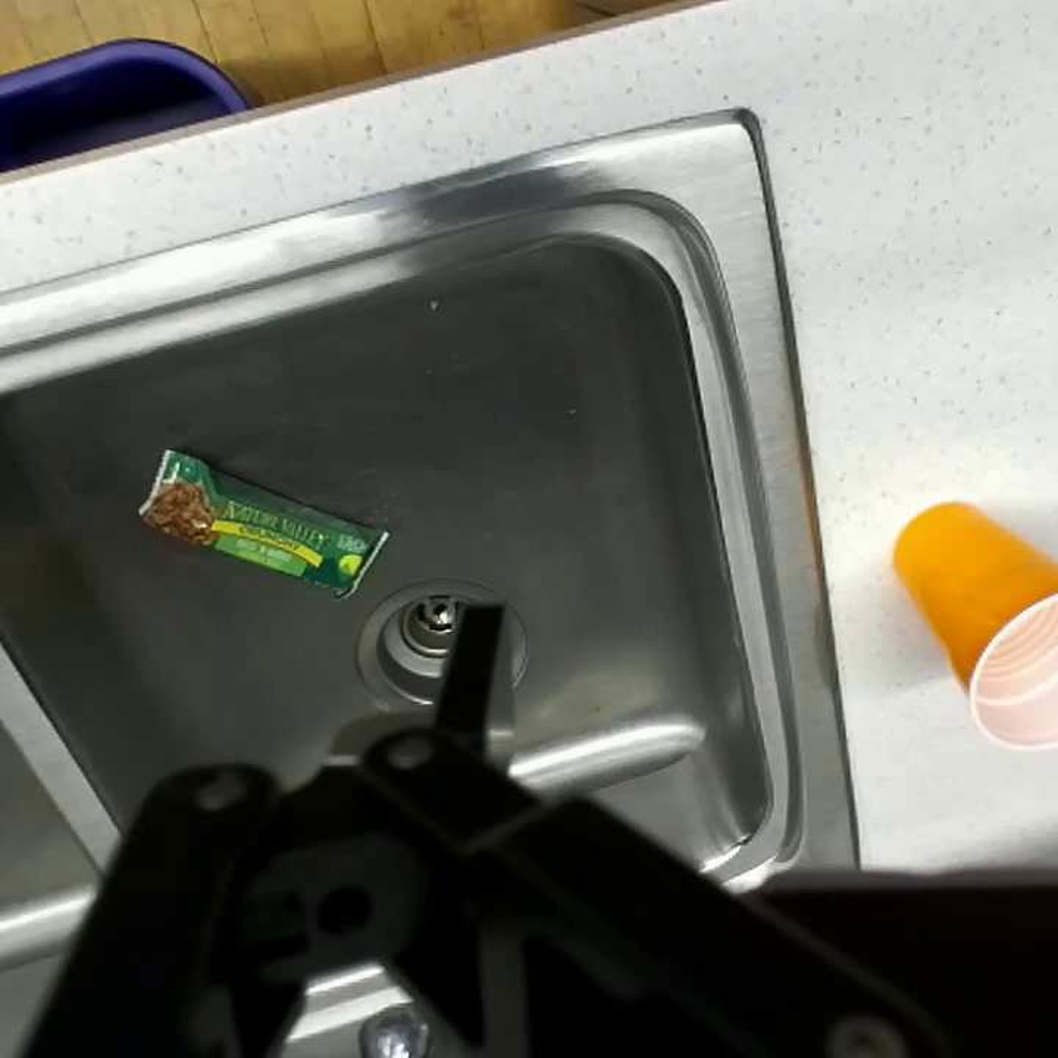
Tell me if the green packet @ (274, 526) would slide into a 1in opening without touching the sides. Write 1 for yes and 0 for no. 0
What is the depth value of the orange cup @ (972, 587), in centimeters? The depth is 52.9cm.
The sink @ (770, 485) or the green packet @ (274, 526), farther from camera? The green packet sits farther back.
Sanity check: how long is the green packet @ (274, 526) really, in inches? 5.3in end to end.
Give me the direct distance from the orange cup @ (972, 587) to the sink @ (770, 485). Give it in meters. The distance is about 0.111m.
